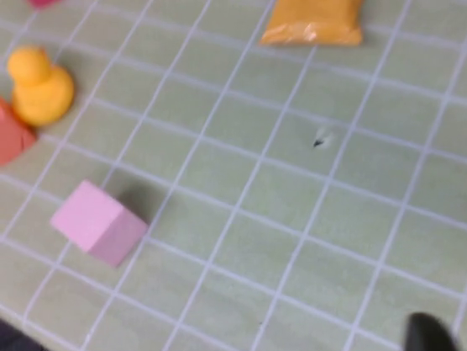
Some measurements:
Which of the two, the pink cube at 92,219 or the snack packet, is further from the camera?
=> snack packet
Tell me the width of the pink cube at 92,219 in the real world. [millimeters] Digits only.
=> 34
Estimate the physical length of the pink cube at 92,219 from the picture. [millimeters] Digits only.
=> 49
